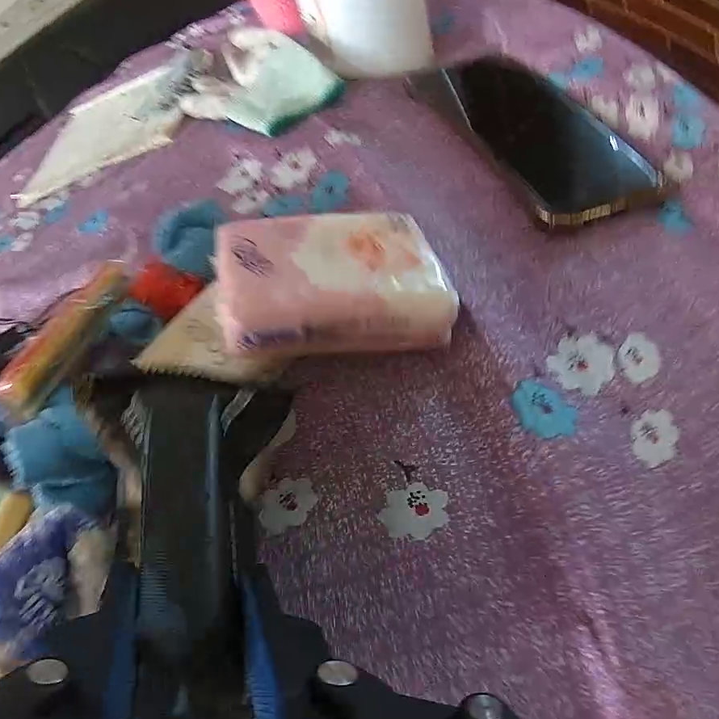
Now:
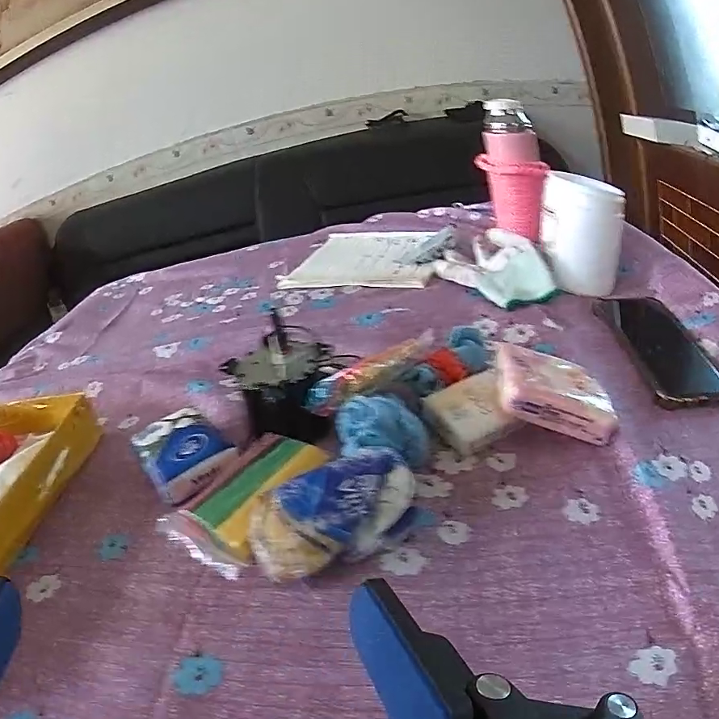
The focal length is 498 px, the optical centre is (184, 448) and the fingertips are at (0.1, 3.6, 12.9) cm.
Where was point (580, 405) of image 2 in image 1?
[372, 300]
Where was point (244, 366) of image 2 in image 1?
out of view
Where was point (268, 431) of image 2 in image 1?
out of view
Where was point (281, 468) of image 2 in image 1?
out of view
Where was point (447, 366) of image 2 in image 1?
[159, 292]
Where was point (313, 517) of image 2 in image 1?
[0, 639]
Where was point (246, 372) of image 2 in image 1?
out of view
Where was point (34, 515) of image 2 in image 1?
out of view
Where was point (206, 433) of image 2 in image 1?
out of view
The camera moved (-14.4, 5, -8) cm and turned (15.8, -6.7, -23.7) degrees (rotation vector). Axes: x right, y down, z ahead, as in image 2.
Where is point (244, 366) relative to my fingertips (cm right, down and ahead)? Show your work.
Same point in image 1: out of view, so can't triangulate
Estimated depth ≈ 33.3 cm
Right of the camera = (x - centre x) * depth / focal length = (244 - 184) * 33.3 / 498 = 4.0 cm
Down from the camera = (y - centre y) * depth / focal length = (366 - 448) * 33.3 / 498 = -5.5 cm
From the fingertips = (right, down, depth) - fingertips = (4.0, -5.5, 33.3) - (0.1, 3.6, 12.9) = (3.9, -9.1, 20.4) cm
Is that point where the fingertips would close? no
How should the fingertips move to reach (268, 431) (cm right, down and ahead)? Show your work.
Same point in image 1: out of view, so can't triangulate
Estimated depth ≈ 33.2 cm
Right of the camera = (x - centre x) * depth / focal length = (268 - 184) * 33.2 / 498 = 5.6 cm
Down from the camera = (y - centre y) * depth / focal length = (431 - 448) * 33.2 / 498 = -1.1 cm
From the fingertips = (right, down, depth) - fingertips = (5.6, -1.1, 33.2) - (0.1, 3.6, 12.9) = (5.5, -4.7, 20.3) cm
Is that point where the fingertips would close? no
